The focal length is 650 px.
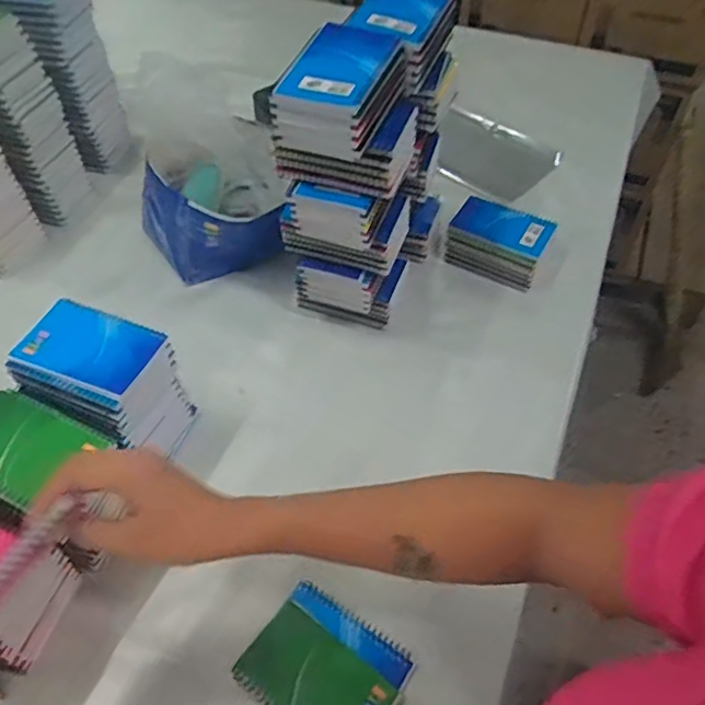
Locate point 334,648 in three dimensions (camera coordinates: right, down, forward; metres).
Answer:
(-0.017, 0.276, 0.602)

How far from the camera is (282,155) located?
2.224 ft

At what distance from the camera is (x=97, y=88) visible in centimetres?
100.1

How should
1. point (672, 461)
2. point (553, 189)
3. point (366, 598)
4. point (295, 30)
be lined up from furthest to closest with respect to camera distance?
point (672, 461) → point (295, 30) → point (553, 189) → point (366, 598)

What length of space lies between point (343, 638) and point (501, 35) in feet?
4.661

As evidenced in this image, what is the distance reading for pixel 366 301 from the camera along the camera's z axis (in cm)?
80.4

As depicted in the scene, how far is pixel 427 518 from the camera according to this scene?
459 mm

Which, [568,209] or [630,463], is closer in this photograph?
[568,209]

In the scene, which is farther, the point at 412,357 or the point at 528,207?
the point at 528,207

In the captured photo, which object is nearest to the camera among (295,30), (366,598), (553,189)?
(366,598)

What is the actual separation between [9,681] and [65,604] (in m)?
0.075

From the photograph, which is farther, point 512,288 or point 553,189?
point 553,189

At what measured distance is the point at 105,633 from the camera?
64.0 centimetres

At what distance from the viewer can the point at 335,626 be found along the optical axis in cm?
61.5

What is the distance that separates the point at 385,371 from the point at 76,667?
491 millimetres

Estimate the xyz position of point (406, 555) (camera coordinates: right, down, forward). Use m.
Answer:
(0.039, 0.145, 0.461)

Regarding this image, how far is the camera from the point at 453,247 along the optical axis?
3.085 ft

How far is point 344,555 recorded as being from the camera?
0.463m

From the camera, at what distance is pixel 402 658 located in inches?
23.82

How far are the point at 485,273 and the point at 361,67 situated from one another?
0.411m

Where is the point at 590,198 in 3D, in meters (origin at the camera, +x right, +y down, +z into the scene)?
(0.434, -0.281, 1.177)

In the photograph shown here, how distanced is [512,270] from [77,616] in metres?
0.685

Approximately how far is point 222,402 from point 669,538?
55.4 cm
